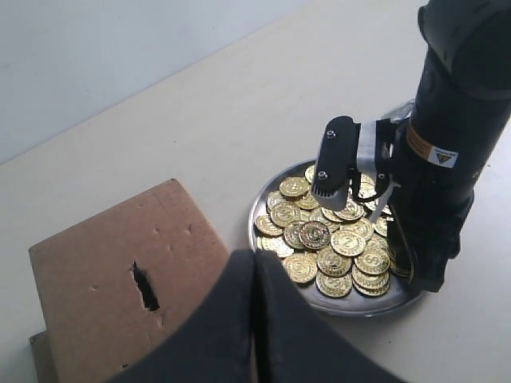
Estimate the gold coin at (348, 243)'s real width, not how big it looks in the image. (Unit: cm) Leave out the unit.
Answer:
3.4
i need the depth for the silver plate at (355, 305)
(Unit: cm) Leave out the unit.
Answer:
36.5
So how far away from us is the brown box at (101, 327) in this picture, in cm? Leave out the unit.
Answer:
26.6
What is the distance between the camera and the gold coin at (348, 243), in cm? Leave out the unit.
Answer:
41.0
